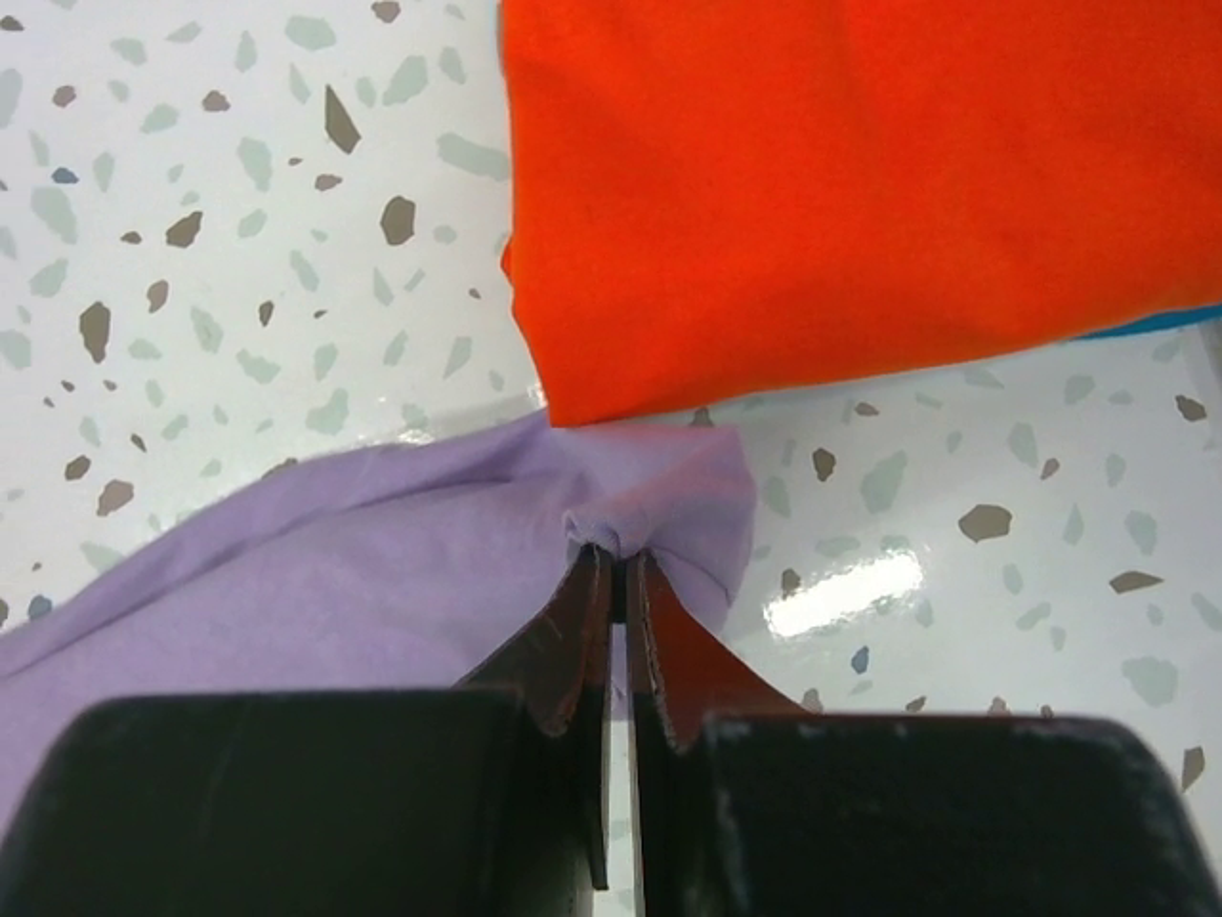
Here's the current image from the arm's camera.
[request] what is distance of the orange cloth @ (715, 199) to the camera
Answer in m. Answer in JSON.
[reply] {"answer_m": 0.212}
